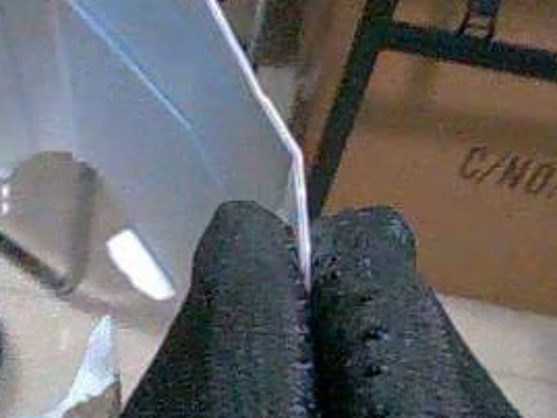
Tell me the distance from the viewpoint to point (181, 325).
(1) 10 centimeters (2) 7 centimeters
(1)
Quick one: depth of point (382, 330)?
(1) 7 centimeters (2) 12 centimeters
(1)
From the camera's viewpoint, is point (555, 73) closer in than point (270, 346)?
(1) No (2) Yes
(1)
